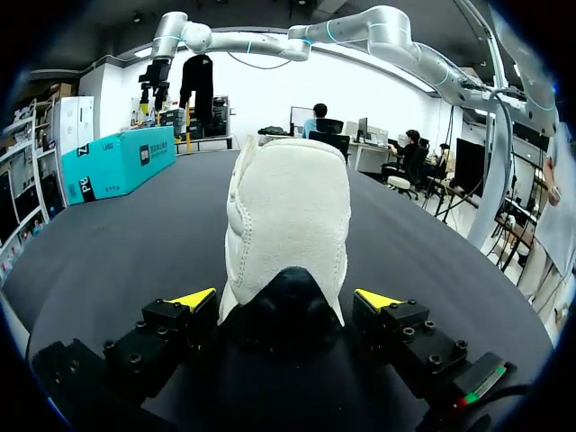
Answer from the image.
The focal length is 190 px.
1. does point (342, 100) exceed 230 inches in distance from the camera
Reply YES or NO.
NO.
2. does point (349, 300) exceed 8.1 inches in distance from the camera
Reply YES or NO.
NO.
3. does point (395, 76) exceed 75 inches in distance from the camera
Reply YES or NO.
YES.
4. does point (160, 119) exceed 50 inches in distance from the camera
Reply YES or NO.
YES.
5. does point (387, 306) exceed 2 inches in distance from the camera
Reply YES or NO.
YES.
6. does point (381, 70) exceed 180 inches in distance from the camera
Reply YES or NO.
NO.
